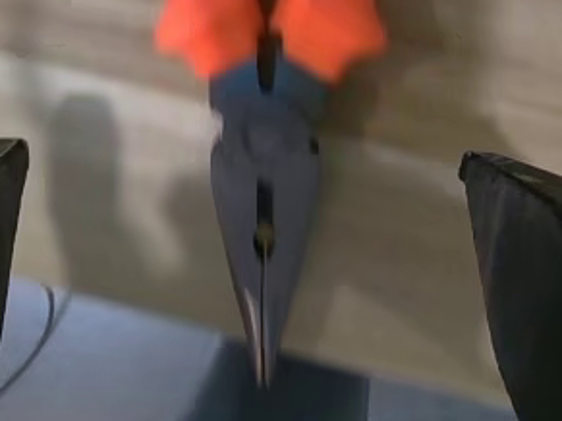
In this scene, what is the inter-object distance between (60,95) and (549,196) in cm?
10.0

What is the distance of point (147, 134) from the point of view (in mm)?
162

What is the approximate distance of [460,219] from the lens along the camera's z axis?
0.170 m

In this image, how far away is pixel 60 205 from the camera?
17.0 centimetres

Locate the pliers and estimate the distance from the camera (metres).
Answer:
(267, 95), 0.146 metres

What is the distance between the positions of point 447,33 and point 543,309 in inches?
2.69

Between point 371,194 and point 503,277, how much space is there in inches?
2.08

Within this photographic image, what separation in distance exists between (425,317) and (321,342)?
0.024 m

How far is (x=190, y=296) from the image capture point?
0.584ft

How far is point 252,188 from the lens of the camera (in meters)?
0.151

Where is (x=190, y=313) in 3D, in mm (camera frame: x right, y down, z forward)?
(-22, 24, 180)

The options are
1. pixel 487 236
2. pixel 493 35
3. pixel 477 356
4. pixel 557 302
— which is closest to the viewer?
pixel 557 302

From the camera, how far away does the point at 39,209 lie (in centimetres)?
17.0

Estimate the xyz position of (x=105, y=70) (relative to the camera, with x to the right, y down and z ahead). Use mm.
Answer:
(-37, -30, 157)

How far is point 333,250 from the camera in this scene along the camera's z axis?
17.3 cm

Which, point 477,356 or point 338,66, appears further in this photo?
point 477,356

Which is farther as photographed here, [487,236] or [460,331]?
[460,331]

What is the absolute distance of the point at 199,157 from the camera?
6.47 inches
